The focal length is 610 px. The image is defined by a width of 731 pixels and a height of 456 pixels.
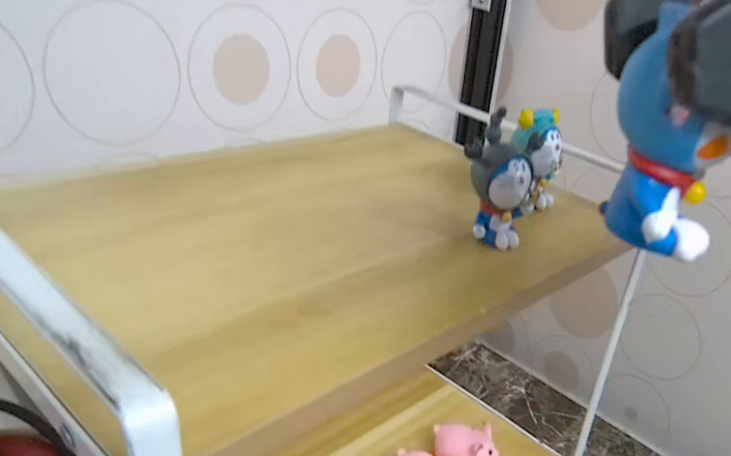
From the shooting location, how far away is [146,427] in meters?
0.14

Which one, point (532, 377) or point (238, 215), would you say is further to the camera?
point (532, 377)

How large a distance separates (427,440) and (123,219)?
24.4 cm

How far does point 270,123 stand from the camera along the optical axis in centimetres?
66.7

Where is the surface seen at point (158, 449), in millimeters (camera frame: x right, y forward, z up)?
(-47, 145, -49)

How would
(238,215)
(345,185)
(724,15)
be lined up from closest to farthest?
1. (724,15)
2. (238,215)
3. (345,185)

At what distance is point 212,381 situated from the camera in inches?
7.44

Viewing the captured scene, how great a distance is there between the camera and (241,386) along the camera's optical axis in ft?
0.62

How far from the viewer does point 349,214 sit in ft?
1.01

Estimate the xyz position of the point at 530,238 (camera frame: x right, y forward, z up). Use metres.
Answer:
(0.084, 0.304, -0.005)

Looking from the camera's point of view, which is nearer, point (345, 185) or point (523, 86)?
point (345, 185)

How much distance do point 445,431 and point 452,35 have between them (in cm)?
52.8

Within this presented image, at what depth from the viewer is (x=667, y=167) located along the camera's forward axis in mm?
124

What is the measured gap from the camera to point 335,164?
36.8 cm

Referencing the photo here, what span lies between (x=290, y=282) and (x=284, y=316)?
0.03 meters

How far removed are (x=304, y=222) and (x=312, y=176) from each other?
5.9 centimetres

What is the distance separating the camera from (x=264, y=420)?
17.4 cm
